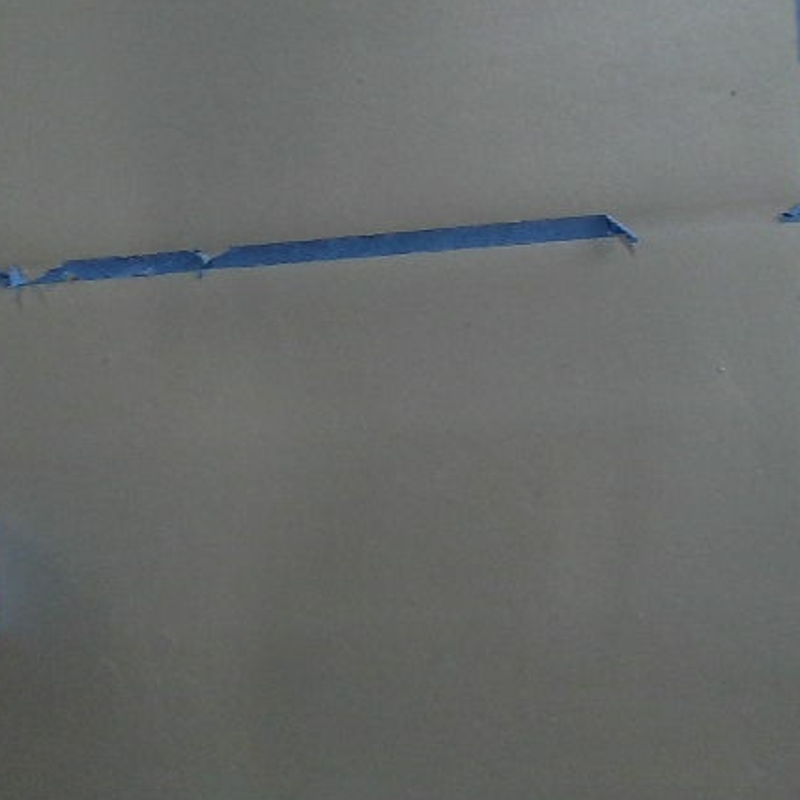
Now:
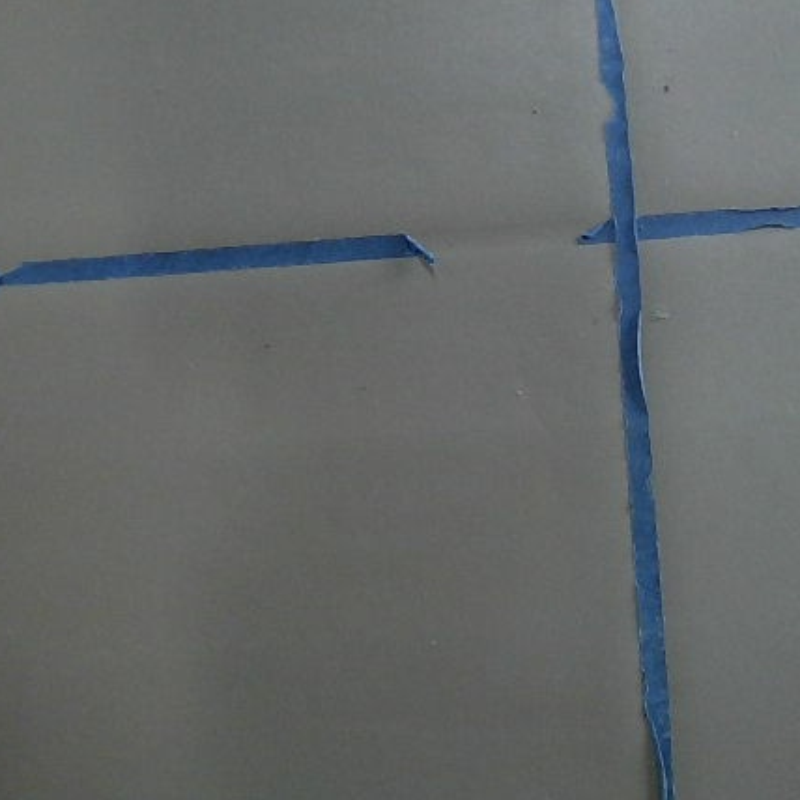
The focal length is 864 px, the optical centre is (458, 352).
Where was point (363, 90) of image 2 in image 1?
[562, 75]
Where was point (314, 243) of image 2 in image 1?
[516, 225]
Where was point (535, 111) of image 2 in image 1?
[734, 92]
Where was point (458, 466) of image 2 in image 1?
[663, 441]
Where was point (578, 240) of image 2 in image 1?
[780, 218]
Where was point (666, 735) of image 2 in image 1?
out of view
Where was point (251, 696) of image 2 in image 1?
[459, 665]
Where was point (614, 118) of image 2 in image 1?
out of view
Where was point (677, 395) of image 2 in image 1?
out of view
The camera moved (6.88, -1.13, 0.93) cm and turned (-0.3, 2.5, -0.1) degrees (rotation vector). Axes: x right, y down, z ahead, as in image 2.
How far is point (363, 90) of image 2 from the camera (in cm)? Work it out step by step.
Match in image 1: (562, 75)
Lens distortion: small
With the camera's turn undone = (562, 75) rotated by (0.3, -2.5, 0.1) degrees = (525, 71)
Shift in x = 525 - 363 = 162 px
Pixels from centre = 525 - 458 = 67 px
Depth = (focal length * move right - pixels from centre * move ahead) / shift = (864 * 6.88 - 67 * 0.93) / 162 = (5944.32 - 62.31) / 162 = 5882.01 / 162 = 36.3 cm
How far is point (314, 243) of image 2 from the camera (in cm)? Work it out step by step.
Match in image 1: (516, 225)
Lens distortion: small
With the camera's turn undone = (516, 225) rotated by (0.3, -2.5, 0.1) degrees = (478, 221)
Shift in x = 478 - 314 = 164 px
Pixels from centre = 478 - 458 = 20 px
Depth = (focal length * move right - pixels from centre * move ahead) / shift = (864 * 6.88 - 20 * 0.93) / 164 = (5944.32 - 18.6) / 164 = 5925.72 / 164 = 36.1 cm
